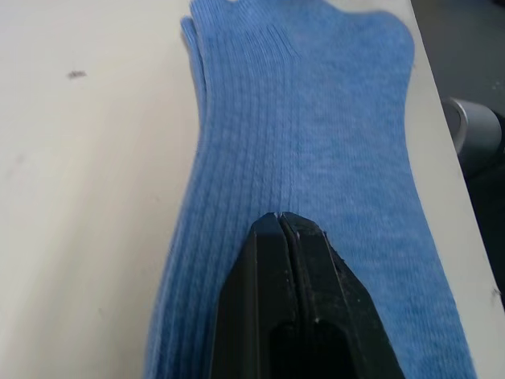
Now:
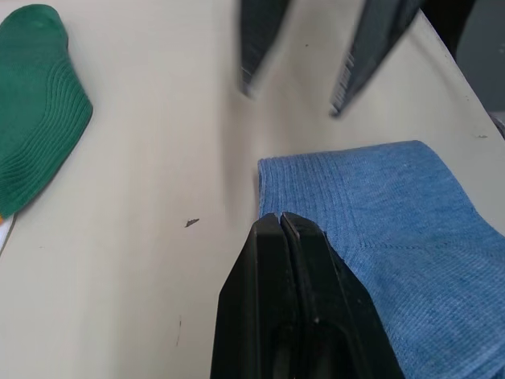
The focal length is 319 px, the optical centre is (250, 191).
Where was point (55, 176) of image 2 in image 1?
out of view
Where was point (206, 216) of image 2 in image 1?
[94, 72]
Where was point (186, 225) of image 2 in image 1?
[72, 77]
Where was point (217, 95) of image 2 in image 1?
out of view
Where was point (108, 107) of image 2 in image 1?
out of view
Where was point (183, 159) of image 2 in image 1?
[93, 20]
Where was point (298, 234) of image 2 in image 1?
on the gripper
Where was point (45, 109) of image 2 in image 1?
out of view
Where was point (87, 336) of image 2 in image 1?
out of view
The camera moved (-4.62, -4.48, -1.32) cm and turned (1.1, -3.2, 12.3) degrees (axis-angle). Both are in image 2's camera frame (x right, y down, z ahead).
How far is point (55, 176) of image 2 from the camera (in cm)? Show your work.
Same point in image 1: out of view, so can't triangulate
Depth by eye ≈ 17.4 cm
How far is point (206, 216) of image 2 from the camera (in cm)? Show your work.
Same point in image 1: (94, 72)
Lens distortion: small
With the camera's turn undone = (94, 72) rotated by (-1.1, 3.2, -12.3) degrees = (96, 115)
Disparity in x = 96 − 206 = -110 px
Pixels from centre = 96 − 250 = -154 px
Depth = (focal length × move right − pixels from centre × move ahead) ÷ disparity = (319 × (-4.62) − (-154) × (-1.32)) ÷ (-110) = (-1473.78 − 203.28) ÷ (-110) = -1677.06 ÷ (-110) = 15.2 cm
